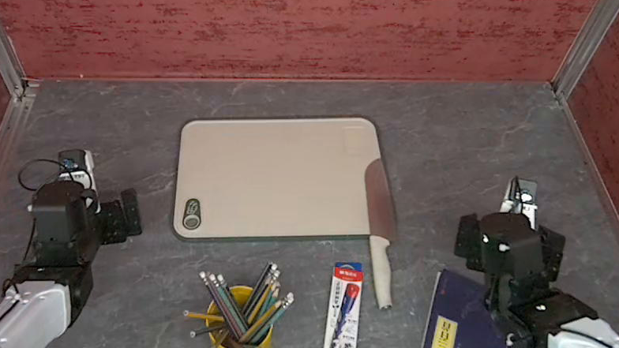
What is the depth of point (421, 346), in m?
0.87
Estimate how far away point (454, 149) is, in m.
1.13
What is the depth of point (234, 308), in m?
0.79
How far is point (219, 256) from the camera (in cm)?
97.3
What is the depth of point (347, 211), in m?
1.02
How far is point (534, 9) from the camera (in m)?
1.13
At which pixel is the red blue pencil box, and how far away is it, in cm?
(344, 301), 90.7 cm
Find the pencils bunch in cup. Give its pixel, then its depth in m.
(241, 331), 0.816 m
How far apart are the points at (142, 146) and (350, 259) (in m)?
0.46
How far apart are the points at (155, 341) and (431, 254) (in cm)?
48.0
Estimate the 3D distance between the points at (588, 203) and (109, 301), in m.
0.87
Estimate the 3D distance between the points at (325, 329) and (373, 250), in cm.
16.4
